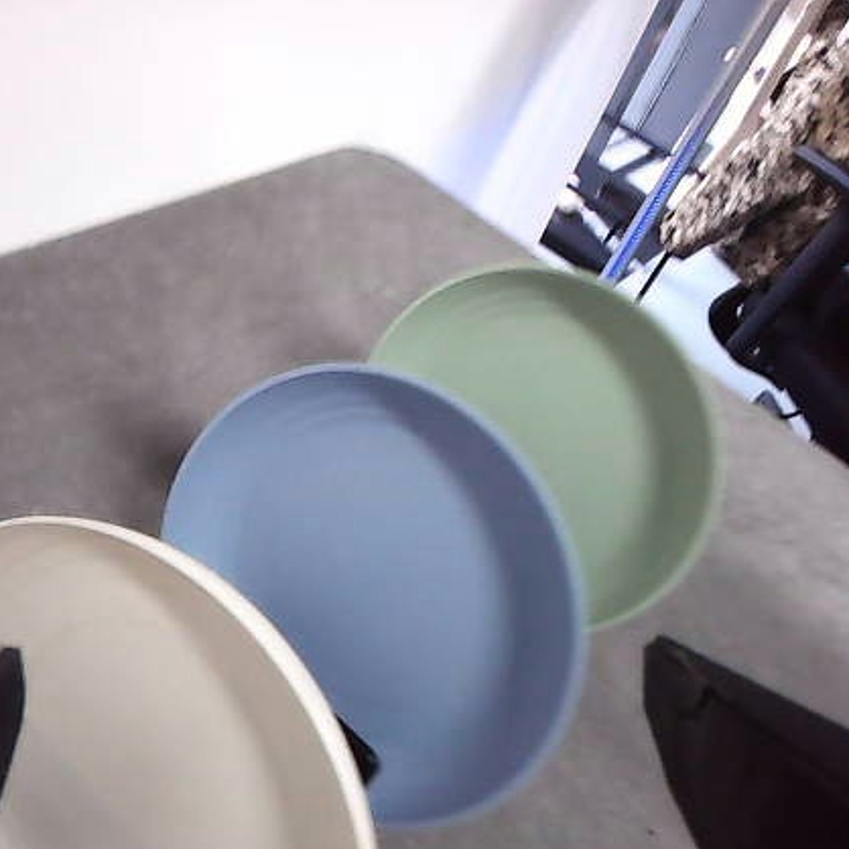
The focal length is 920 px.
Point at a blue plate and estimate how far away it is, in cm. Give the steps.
Position in the image: (372, 514)
Edge pixels: (258, 388), (541, 760)
Span in the image = √((541 - 258)² + (760 - 388)²) = 467 px
True span ≈ 19.3 cm
Depth = focal length · true span / span in the image = 920 · 19.3 / 467 = 38.0 cm
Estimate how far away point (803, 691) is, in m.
0.582
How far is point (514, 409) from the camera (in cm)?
50.3
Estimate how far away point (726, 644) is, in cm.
59.1
